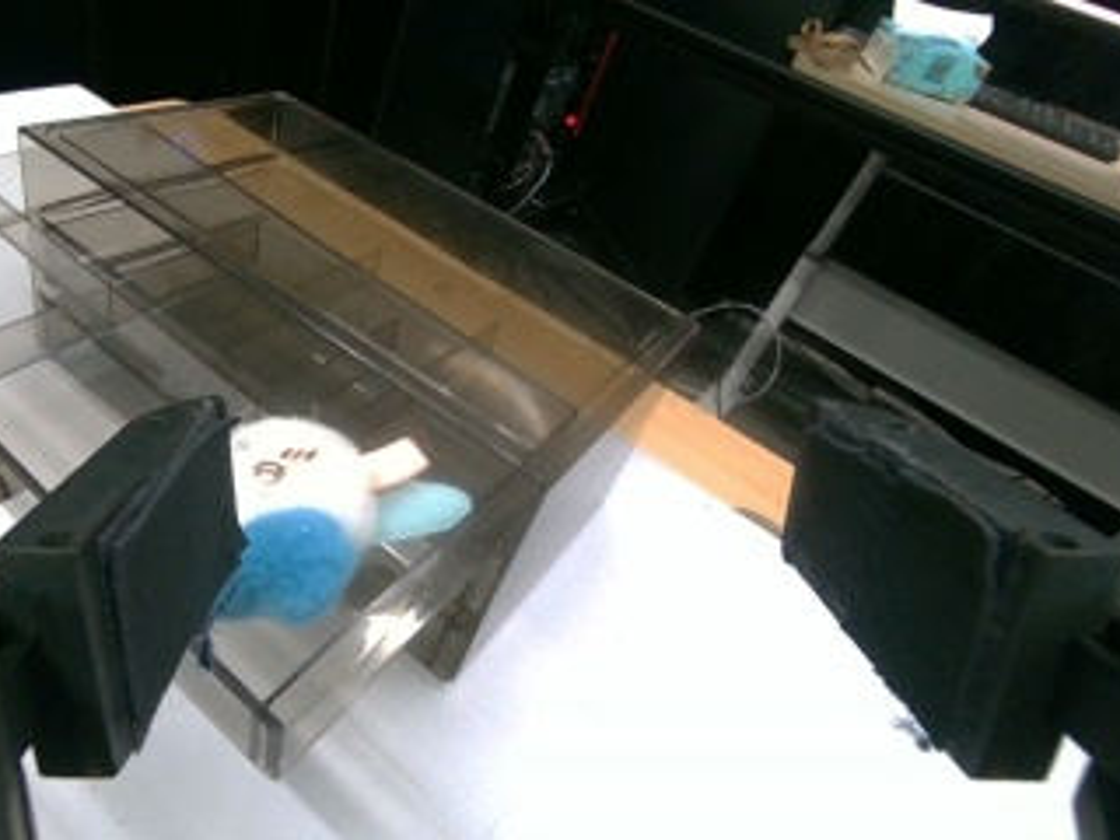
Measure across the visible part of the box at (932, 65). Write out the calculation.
True size: about 16.0 cm
Edges: (866, 43), (982, 82)
Apparent size = sqrt((982 - 866)^2 + (82 - 43)^2) = 122 px
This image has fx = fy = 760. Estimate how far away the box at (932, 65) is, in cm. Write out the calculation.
Depth = focal length * true size / apparent size = 760 * 16.0 / 122 = 99.7 cm
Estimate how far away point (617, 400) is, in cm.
23.9
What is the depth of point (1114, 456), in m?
1.330
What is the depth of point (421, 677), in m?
0.268
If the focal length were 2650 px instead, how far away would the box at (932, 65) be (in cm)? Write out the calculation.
Depth = focal length * true size / apparent size = 2650 * 16.0 / 122 = 347.5 cm
